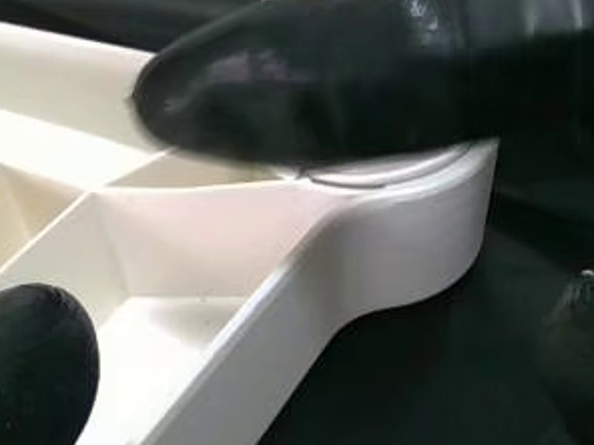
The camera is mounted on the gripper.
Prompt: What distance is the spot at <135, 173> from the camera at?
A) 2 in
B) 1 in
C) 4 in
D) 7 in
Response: D

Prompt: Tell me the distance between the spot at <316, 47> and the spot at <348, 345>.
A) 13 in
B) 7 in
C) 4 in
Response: C

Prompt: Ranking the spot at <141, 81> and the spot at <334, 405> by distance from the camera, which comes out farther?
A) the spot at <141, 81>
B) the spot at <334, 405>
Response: B

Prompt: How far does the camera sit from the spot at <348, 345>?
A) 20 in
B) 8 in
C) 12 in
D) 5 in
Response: B

